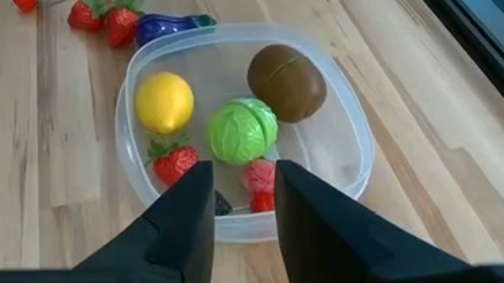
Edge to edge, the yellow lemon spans 4.4 centimeters.
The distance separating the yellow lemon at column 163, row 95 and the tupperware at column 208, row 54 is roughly 9.8 centimeters.
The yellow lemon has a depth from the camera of 32.8 centimeters.
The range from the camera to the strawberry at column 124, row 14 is 39.6 centimeters.
